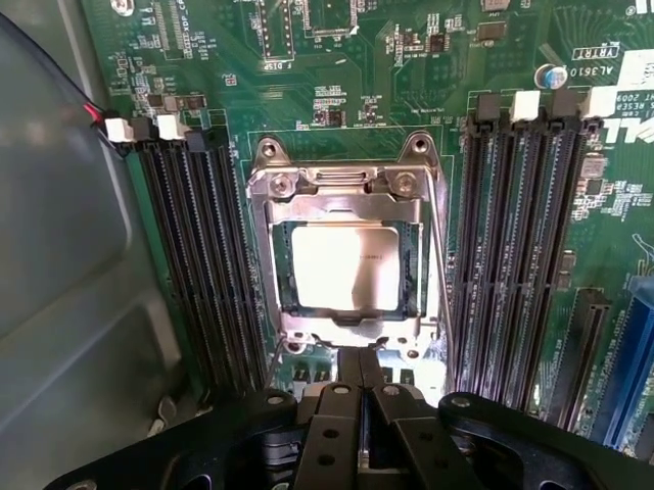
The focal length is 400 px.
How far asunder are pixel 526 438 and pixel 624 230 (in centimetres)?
10.1

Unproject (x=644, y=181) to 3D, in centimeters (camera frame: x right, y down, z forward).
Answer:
(11.0, -2.4, 13.7)

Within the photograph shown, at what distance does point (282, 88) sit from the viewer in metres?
0.145

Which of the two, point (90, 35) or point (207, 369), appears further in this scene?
point (207, 369)

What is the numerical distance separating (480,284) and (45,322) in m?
0.160

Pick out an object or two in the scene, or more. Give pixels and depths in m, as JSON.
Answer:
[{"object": "green motherboard", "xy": [337, 71], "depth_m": 0.139}, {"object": "cpu", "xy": [344, 267], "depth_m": 0.164}]

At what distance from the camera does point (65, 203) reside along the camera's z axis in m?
0.142

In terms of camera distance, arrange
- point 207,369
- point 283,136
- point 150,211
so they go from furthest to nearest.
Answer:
1. point 207,369
2. point 150,211
3. point 283,136

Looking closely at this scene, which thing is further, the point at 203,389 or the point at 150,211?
the point at 203,389

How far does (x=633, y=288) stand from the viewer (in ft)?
0.504

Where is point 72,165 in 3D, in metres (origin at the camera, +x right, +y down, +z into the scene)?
(-0.092, -0.030, 0.144)

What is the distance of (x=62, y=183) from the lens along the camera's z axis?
0.141m

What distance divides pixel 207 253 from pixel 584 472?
15.1cm

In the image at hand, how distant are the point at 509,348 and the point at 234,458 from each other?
130mm

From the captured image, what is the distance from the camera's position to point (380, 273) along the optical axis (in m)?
0.162

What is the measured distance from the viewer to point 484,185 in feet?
0.475

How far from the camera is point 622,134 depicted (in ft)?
0.434

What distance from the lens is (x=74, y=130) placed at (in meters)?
0.145
